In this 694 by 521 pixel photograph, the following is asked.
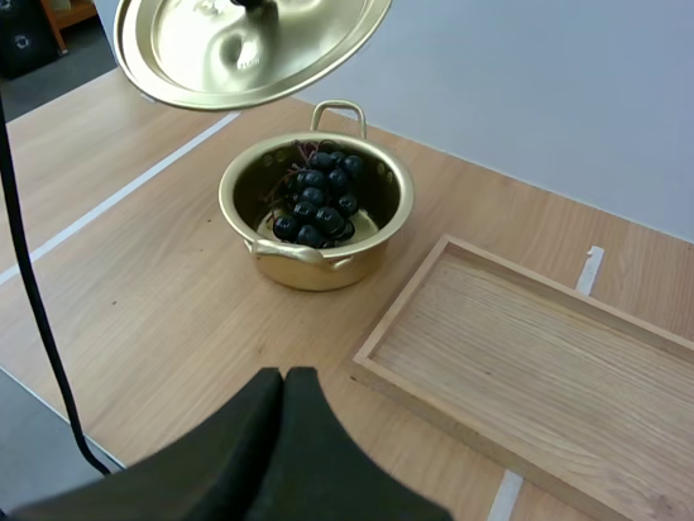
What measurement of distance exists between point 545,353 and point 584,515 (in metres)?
0.115

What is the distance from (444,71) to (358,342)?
0.988ft

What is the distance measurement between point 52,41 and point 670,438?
2494mm

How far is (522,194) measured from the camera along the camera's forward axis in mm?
529

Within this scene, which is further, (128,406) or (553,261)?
(553,261)

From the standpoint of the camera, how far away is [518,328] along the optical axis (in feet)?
1.321

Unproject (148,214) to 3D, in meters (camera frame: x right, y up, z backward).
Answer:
(-0.201, 0.047, -0.492)

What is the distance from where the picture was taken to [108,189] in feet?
1.694

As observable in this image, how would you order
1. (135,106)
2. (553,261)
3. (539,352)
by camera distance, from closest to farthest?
1. (539,352)
2. (553,261)
3. (135,106)

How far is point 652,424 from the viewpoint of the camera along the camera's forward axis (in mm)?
350

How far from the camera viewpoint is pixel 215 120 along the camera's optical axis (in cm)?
60.7

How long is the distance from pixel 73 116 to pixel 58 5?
1.996m

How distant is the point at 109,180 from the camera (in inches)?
20.71

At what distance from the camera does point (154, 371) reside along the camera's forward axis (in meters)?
0.376

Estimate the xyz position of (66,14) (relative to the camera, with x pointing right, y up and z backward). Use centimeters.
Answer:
(-124.4, 109.1, -212.4)

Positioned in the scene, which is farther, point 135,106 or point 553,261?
point 135,106

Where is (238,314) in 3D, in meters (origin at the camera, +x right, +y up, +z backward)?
(-0.092, -0.045, -0.414)

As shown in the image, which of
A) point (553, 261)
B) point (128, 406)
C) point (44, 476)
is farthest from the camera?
point (44, 476)

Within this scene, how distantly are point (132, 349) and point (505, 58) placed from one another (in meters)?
0.426

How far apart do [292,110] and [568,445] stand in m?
0.485

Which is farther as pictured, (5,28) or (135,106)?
(5,28)

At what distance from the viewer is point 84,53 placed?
7.050 ft

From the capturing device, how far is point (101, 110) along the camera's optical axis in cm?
61.6
